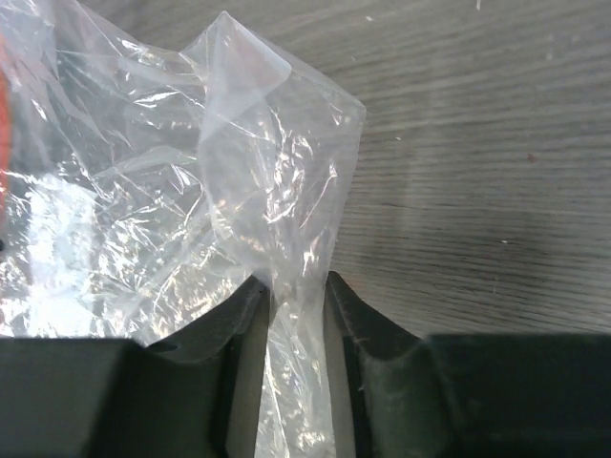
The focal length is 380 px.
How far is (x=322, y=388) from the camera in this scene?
0.577 feet

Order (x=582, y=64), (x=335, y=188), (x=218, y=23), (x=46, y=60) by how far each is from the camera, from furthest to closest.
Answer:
1. (x=46, y=60)
2. (x=218, y=23)
3. (x=335, y=188)
4. (x=582, y=64)

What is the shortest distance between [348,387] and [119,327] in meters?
0.214

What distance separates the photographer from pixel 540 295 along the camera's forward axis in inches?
4.85

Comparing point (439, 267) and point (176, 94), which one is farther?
point (176, 94)

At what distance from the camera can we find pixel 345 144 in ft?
0.529

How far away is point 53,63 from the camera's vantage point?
0.290m

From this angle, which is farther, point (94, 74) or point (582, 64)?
point (94, 74)

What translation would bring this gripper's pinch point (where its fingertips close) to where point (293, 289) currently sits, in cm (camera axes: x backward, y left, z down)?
(-0.9, 0.1, 0.6)

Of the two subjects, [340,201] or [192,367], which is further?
[340,201]

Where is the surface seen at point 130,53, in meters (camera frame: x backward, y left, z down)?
(-0.250, 0.114, -0.121)

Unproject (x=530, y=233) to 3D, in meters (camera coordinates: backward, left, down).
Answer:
(-0.124, -0.077, 0.000)

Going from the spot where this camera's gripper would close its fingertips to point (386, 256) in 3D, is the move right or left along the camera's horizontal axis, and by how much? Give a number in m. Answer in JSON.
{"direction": "right", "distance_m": 0.038}

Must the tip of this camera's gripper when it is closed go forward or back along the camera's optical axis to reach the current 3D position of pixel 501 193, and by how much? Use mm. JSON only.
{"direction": "back", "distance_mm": 21}

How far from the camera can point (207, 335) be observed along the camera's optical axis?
3.27 inches

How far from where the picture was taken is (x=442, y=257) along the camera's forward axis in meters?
0.143

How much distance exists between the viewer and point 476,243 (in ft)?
0.442

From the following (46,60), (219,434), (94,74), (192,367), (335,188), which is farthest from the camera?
(46,60)

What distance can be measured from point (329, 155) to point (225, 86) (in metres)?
0.076

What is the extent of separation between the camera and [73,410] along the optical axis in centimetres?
3.0

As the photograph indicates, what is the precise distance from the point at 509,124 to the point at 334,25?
0.089 meters

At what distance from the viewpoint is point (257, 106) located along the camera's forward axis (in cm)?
18.3

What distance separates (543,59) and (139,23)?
265 millimetres

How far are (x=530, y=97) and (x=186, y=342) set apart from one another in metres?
0.127

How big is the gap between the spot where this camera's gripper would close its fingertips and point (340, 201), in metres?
0.041

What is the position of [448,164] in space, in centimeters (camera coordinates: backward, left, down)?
(-13.9, -5.5, -2.6)

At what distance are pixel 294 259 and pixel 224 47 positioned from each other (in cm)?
12.4
